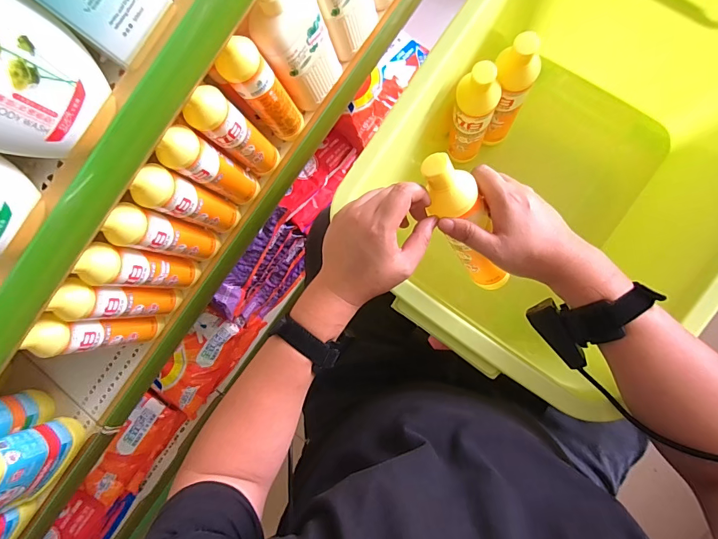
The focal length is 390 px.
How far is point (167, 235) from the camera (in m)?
0.533
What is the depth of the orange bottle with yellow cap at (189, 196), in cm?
54.7
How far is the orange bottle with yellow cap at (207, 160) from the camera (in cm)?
54.6
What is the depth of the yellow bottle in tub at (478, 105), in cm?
54.4
